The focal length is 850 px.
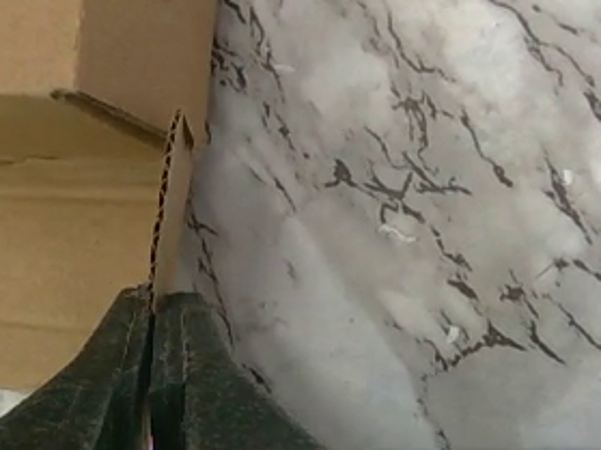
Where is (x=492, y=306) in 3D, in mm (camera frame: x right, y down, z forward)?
(35, 15, 161)

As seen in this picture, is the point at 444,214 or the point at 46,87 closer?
the point at 46,87

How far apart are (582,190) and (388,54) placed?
0.04 meters

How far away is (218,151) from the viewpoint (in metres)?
0.17

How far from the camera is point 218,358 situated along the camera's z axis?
0.355 ft

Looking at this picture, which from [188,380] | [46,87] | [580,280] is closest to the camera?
[188,380]

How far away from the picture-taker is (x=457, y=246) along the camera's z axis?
0.16 meters

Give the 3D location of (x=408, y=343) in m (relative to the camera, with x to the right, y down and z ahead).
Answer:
(0.020, 0.022, 0.165)

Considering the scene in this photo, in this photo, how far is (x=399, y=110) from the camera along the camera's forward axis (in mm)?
165

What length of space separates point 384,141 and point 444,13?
26mm

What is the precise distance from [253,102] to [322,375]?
2.22 inches

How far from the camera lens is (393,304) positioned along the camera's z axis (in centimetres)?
16.6

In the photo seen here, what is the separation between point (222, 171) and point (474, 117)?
5.0cm

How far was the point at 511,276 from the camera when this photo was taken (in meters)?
0.16

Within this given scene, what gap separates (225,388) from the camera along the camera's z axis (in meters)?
0.10

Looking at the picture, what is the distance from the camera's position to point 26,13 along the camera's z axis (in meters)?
0.12

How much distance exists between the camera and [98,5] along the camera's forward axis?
12.4 cm

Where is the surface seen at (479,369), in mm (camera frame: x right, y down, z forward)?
(32, 26, 162)

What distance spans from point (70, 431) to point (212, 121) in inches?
3.96

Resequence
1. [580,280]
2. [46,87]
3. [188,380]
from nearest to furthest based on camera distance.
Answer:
[188,380]
[46,87]
[580,280]

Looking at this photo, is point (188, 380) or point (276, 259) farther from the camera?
point (276, 259)

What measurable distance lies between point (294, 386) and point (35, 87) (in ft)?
0.27

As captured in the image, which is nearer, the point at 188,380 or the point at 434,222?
the point at 188,380
